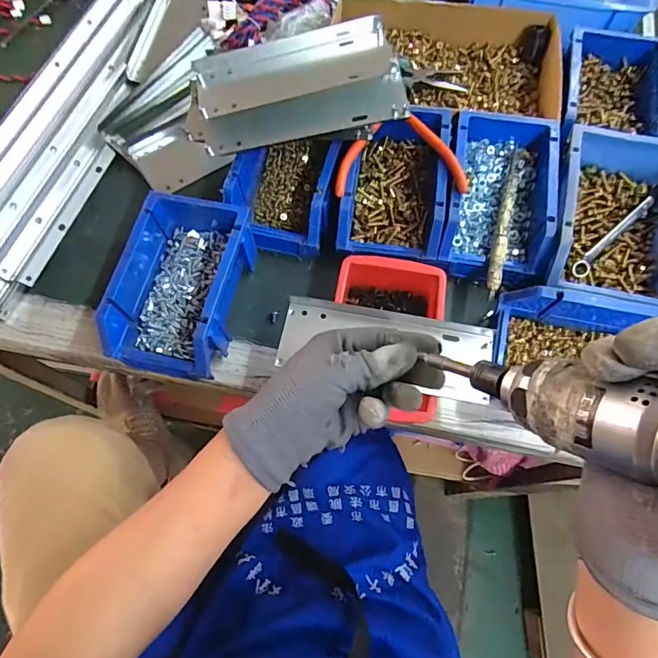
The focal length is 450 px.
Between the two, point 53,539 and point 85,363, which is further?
point 85,363

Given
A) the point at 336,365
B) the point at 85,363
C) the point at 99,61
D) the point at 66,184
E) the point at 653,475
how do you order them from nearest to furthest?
the point at 653,475
the point at 336,365
the point at 85,363
the point at 66,184
the point at 99,61

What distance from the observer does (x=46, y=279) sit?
1.561 ft

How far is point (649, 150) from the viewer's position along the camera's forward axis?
1.495 feet

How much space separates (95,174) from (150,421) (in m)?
0.416

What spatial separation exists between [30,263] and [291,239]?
0.908ft

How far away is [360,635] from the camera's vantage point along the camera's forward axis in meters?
0.400

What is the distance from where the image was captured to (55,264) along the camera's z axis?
1.577 ft

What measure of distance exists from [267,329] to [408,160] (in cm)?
24.1

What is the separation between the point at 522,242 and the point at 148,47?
0.522 meters

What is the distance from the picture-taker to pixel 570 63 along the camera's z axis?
19.12 inches

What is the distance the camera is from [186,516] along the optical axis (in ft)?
0.954

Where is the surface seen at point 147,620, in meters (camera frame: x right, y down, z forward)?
(-0.115, 0.184, 0.281)

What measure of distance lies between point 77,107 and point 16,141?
81 mm

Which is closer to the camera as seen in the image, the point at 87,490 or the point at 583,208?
the point at 87,490

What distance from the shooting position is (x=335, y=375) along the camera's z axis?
294 mm

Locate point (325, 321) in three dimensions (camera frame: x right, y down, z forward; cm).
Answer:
(-0.3, -0.7, 39.6)

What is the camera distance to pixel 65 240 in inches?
19.12

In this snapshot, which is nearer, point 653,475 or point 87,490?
point 653,475

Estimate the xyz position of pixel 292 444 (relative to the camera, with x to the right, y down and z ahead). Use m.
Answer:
(-0.025, 0.078, 0.302)

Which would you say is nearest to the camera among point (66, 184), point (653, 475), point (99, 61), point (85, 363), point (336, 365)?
point (653, 475)

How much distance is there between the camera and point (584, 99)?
517 millimetres

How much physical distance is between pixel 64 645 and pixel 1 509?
0.172m
